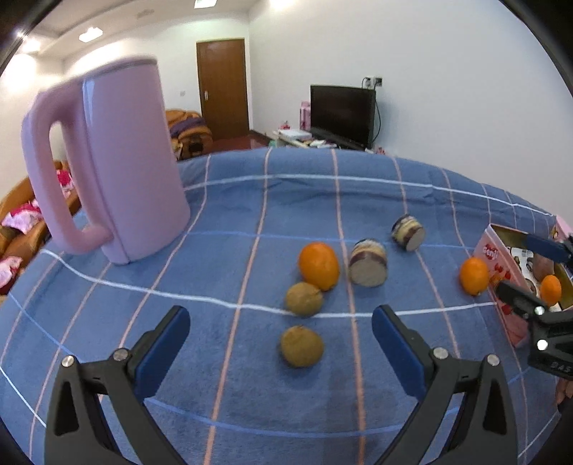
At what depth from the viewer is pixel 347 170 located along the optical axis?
0.263 meters

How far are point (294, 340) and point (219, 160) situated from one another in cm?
26.2

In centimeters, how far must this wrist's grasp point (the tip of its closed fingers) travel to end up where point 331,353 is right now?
5.5

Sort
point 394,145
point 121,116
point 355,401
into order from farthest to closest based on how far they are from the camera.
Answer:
point 394,145 → point 121,116 → point 355,401

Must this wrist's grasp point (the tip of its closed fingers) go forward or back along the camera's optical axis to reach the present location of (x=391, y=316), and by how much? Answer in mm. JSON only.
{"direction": "back", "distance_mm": 39}

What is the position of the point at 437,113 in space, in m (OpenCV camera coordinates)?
(0.919, -0.766, 0.860)

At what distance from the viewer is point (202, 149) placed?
2764 mm

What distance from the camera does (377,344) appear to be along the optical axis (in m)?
0.138

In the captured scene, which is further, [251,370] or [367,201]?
[367,201]

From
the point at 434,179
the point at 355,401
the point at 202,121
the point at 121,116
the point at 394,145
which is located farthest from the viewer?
the point at 202,121

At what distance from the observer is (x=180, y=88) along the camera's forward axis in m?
2.811

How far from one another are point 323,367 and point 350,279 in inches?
3.38

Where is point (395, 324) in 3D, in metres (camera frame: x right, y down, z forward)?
(0.052, 0.036, 0.085)

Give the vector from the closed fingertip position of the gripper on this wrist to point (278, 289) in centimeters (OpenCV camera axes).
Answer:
(-0.1, 0.3, 4.9)

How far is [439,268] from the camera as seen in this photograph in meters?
0.192

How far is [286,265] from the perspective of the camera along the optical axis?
0.201m

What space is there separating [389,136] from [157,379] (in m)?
1.675

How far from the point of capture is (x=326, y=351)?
0.137 meters

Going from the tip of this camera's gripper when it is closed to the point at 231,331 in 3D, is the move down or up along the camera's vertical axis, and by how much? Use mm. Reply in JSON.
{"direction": "down", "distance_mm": 29}

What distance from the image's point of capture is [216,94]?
3174 millimetres

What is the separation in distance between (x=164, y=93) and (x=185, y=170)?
3963 millimetres

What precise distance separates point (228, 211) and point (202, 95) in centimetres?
406.5

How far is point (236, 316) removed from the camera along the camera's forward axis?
0.523ft

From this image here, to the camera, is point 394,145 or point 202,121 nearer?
point 394,145

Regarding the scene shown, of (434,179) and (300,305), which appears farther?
(434,179)

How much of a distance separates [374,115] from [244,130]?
317.9 cm

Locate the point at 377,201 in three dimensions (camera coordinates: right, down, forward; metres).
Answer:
(0.122, -0.054, 0.252)
